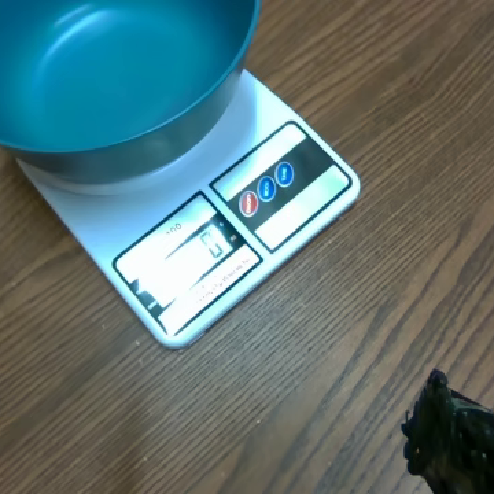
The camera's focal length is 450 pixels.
Given the gripper's current pointing direction, how far ahead of the fingertips is the scale @ [179, 268]? -> Roughly 0.150 m.
Given the gripper's current pointing direction, how far ahead of the fingertips is the bowl @ [91, 83]? -> Roughly 0.221 m.
in gripper frame, up/down to the bowl @ [91, 83]? -> Roughly 0.043 m up.
